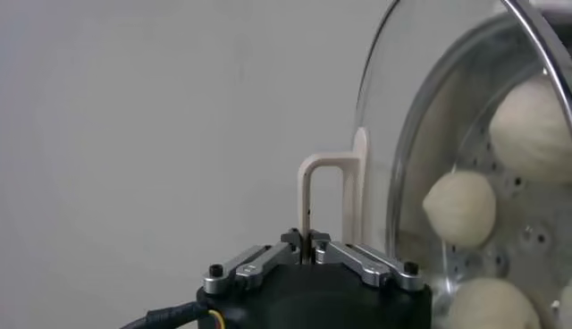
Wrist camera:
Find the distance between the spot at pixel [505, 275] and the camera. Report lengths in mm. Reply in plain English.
In this image, the depth of the spot at pixel [505, 275] is roughly 256 millimeters.
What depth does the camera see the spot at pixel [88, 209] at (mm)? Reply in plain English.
Seen from the camera, the spot at pixel [88, 209] lies at a depth of 529 millimeters.
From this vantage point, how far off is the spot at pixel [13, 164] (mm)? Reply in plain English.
The distance between the lens and the spot at pixel [13, 164] is 525 millimeters.
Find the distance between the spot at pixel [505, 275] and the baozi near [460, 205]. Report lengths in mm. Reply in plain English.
The distance separating the spot at pixel [505, 275] and the baozi near [460, 205] is roughly 69 millimeters.
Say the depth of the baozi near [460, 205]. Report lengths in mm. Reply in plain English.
The camera is separated from the baozi near [460, 205] by 277 millimeters.
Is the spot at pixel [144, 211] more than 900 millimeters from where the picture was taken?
no
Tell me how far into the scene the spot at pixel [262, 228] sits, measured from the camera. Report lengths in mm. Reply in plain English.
Along the camera's viewing axis, the spot at pixel [262, 228] is 533 millimeters out.
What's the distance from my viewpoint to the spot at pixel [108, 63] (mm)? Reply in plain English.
Seen from the camera, the spot at pixel [108, 63] lies at a depth of 497 millimeters.
